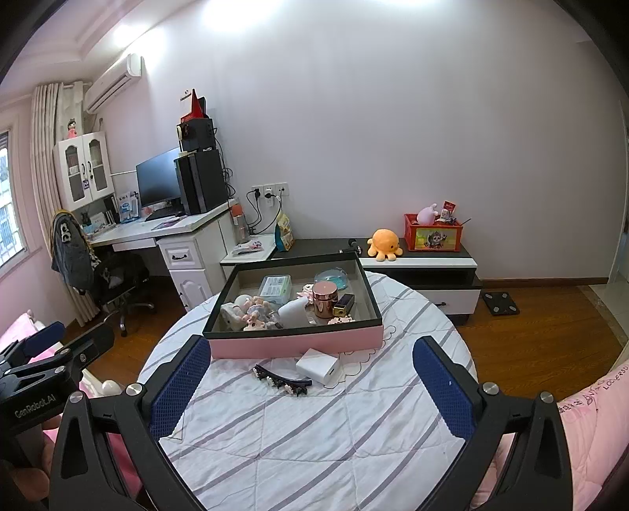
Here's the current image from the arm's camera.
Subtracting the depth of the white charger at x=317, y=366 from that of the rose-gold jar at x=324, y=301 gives 9.4cm.
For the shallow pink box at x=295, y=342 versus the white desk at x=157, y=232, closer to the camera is the shallow pink box.
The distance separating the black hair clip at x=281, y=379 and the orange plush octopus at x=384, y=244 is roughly 105.6cm.
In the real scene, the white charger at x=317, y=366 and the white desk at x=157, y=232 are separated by 129.2cm, point to point.
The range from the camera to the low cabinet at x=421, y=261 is 118.5cm.
